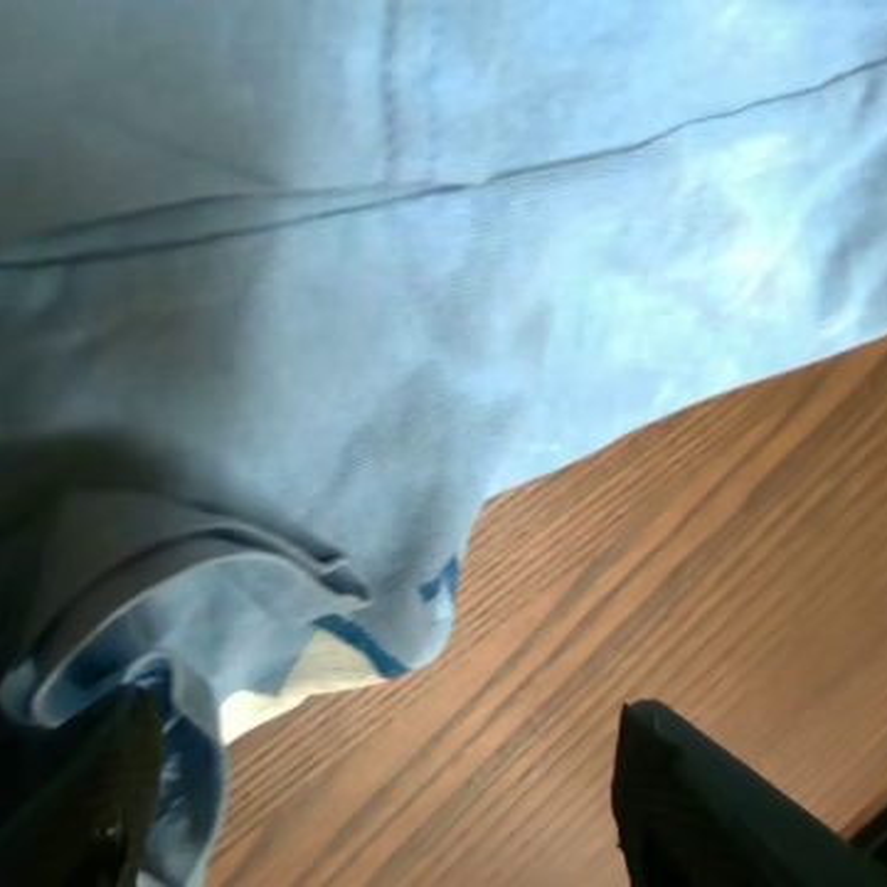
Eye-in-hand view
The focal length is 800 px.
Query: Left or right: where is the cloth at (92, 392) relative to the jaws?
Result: left
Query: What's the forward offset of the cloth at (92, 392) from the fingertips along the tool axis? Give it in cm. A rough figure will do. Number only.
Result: 5
